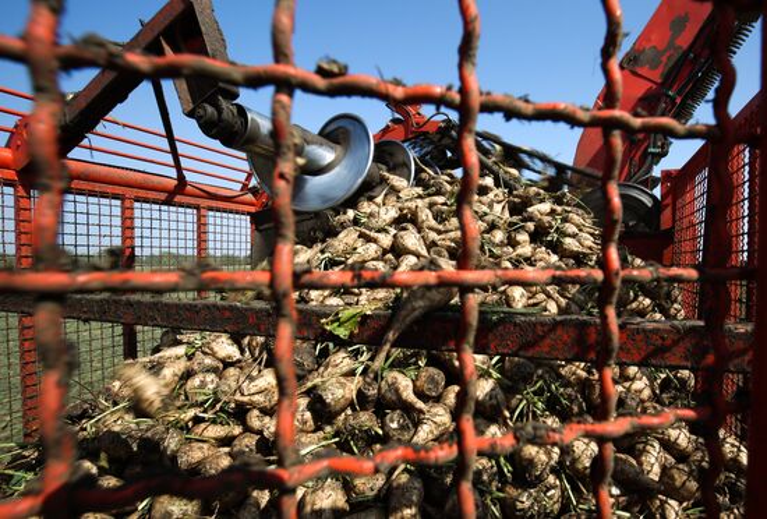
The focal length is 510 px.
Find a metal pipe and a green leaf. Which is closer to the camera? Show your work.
Metal pipe: at (265, 145), depth: about 227.8 cm
Green leaf: at (346, 320), depth: about 106.3 cm
Depths: 106.3 < 227.8
Closer: green leaf
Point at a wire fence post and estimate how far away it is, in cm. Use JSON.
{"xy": [25, 320], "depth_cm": 186.8}
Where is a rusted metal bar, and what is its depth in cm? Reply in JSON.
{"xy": [128, 265], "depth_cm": 237.7}
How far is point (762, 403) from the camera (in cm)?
87.4
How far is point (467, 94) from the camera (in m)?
0.815
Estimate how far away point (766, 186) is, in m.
0.877
